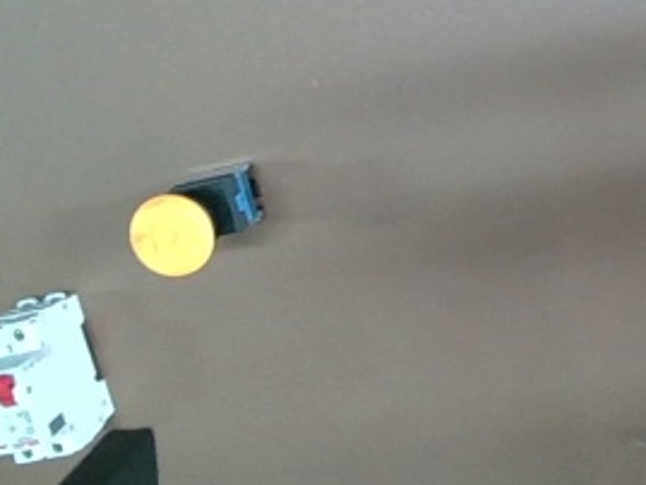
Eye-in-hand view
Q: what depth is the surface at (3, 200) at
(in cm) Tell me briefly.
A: From the viewpoint of this photo, the surface at (3, 200) is 54.9 centimeters away.
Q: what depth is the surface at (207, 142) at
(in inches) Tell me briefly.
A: The surface at (207, 142) appears at a camera distance of 20.1 inches.
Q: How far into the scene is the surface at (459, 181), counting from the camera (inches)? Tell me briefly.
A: The surface at (459, 181) has a depth from the camera of 19.1 inches.
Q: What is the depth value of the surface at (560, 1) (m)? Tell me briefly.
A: The surface at (560, 1) lies at roughly 0.443 meters from the camera.
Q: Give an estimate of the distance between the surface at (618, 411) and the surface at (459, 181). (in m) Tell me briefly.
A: The surface at (618, 411) and the surface at (459, 181) sit about 0.155 meters from each other.
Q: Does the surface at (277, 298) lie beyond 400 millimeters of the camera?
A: Yep
